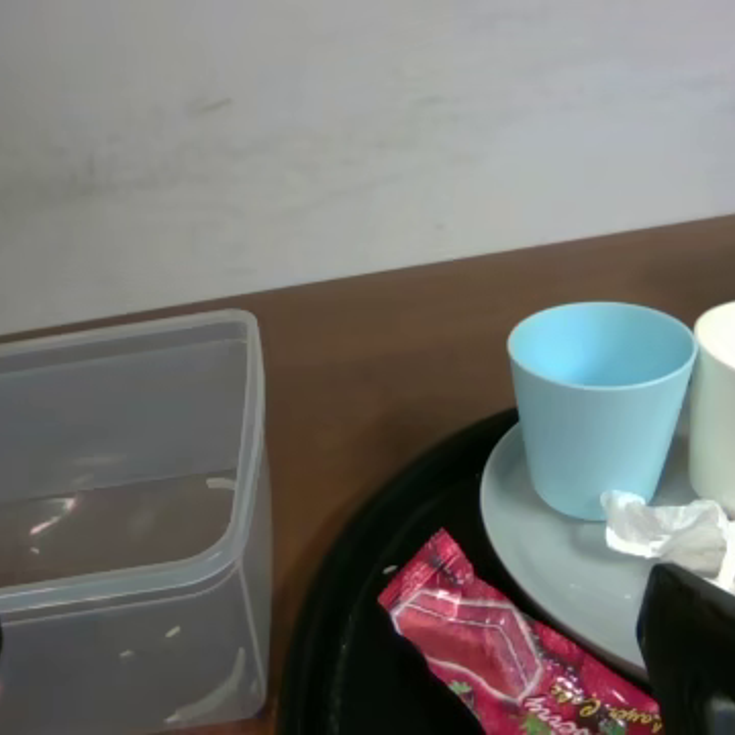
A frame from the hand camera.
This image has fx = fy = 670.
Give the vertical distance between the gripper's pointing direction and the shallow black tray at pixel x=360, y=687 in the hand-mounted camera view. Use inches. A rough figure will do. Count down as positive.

+6

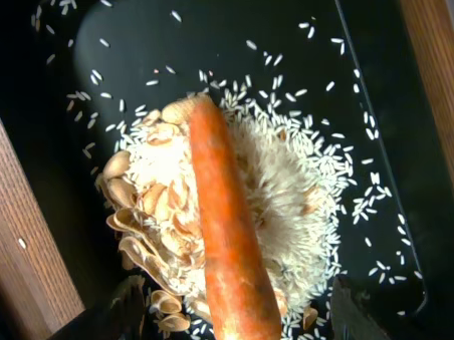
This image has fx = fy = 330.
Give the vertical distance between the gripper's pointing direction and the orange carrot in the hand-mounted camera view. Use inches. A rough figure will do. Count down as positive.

+2

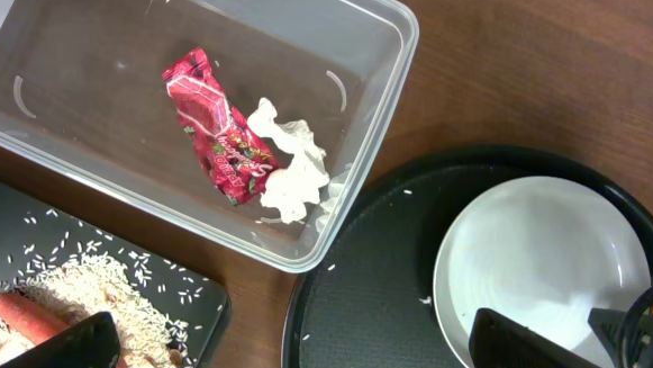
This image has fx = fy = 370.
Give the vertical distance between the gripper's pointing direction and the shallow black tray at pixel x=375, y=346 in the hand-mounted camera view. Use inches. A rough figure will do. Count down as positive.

+7

